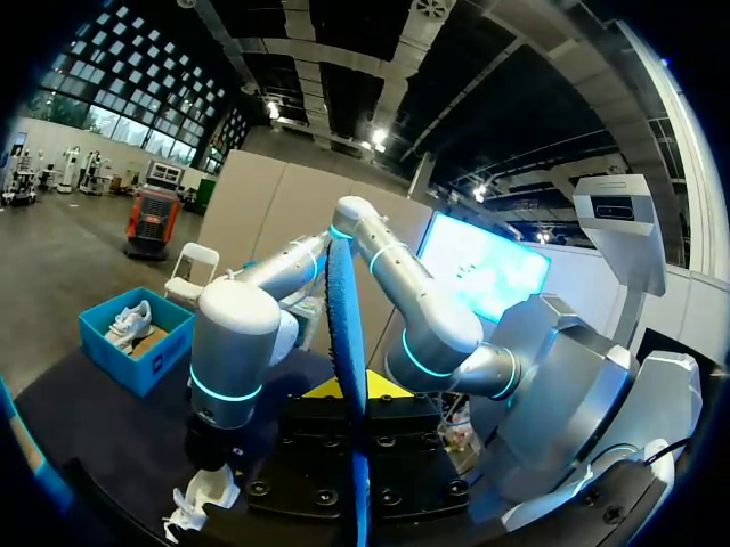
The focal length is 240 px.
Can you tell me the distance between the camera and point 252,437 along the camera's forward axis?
1.694 feet

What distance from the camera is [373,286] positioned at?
7.434 feet

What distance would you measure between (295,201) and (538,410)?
2466 mm

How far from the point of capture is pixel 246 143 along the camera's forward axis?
6.732m

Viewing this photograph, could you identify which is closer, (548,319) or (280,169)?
(548,319)

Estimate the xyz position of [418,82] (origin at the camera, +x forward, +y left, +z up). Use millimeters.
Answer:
(3483, -1111, 3872)

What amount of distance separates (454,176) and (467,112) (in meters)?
2.713

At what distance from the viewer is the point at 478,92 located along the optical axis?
9.950 feet

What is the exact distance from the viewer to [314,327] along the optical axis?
6.244 feet

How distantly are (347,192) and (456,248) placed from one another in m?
1.166

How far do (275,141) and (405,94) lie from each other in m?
4.798

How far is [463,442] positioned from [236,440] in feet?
6.631

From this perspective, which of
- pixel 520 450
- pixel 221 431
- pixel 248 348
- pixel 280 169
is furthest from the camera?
pixel 280 169

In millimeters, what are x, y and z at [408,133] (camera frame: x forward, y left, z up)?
(5525, -1263, 3882)

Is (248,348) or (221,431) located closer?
(248,348)

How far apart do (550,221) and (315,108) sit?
7763 millimetres

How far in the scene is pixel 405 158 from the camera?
263.75 inches

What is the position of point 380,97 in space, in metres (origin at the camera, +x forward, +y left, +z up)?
(4.283, -0.421, 4.081)

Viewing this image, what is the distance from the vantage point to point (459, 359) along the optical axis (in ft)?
1.181

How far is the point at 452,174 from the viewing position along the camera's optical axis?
638.2 cm

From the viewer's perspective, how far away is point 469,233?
1805 millimetres

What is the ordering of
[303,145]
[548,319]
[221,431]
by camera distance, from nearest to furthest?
1. [548,319]
2. [221,431]
3. [303,145]

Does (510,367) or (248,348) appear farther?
(510,367)
